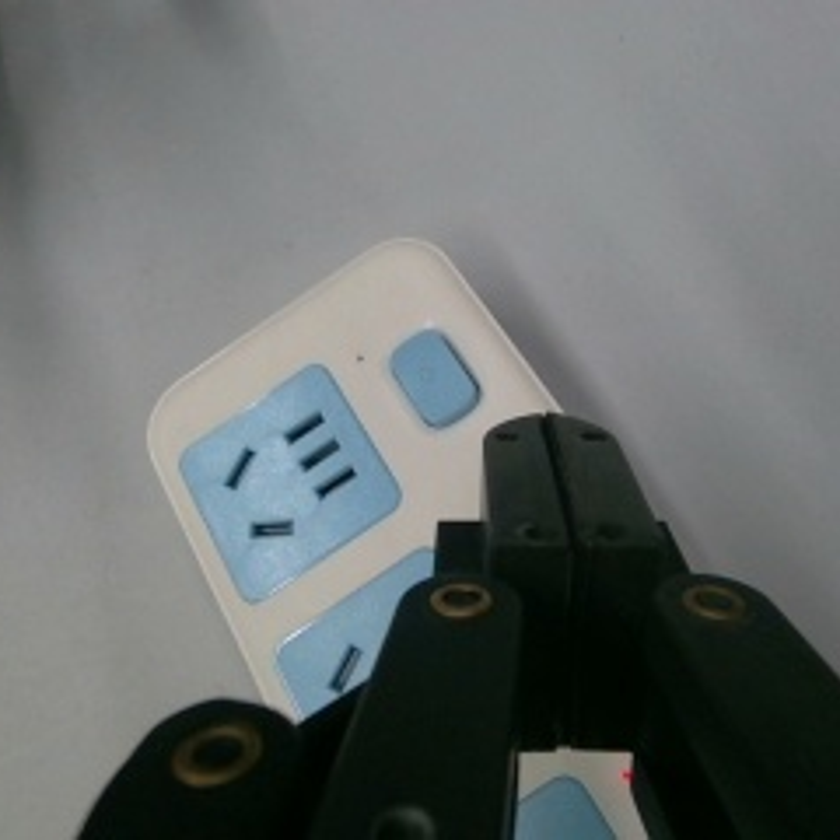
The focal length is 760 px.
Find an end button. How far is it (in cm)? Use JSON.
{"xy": [435, 383], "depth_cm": 13.8}
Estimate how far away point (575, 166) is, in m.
0.181
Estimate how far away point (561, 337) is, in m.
0.169
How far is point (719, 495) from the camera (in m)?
0.151
